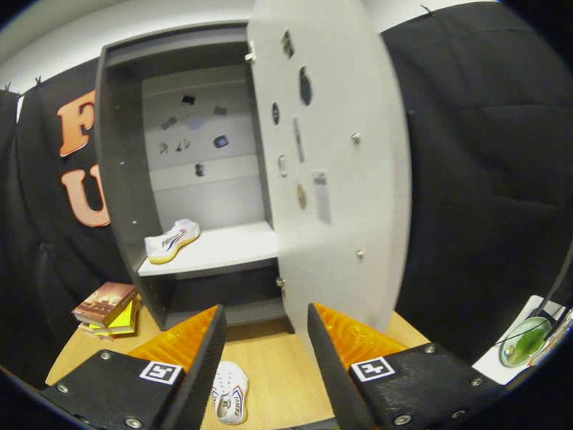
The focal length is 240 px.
Query: What is the Euclidean distance between the wooden floor located at [276, 368] and the grey shoe cabinet located at [119, 178] (m)? Leave out the unit.
Result: 0.634
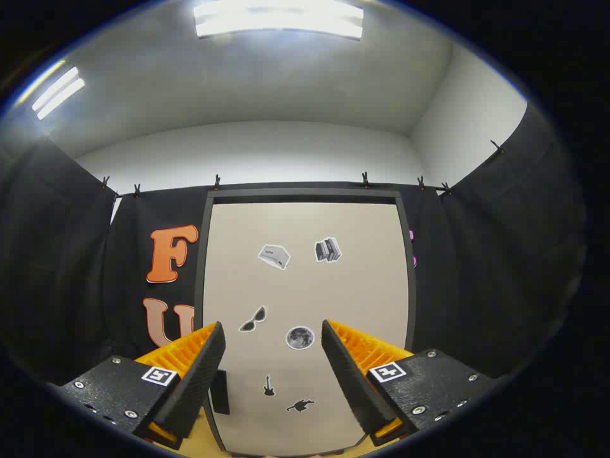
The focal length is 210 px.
Query: What is the Euclidean distance between the spot at [441, 290] and the spot at [125, 308] (m)? Leave out the unit.
Result: 1.547
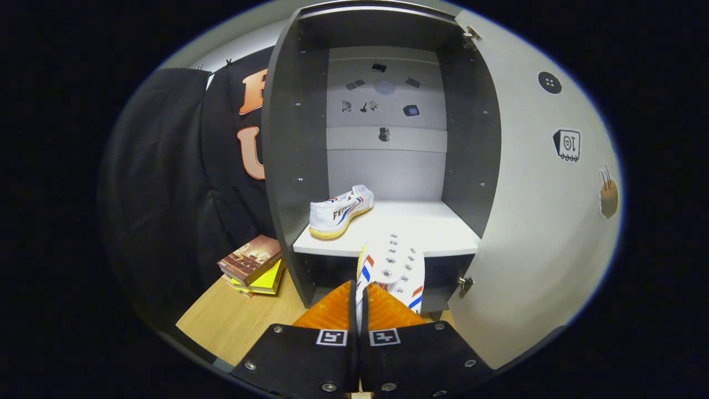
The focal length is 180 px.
Query: What is the Euclidean distance between the dark grey shoe cabinet located at [291, 144] and the white shelf located at [421, 230] (m)? Leave out the unit.
Result: 0.294
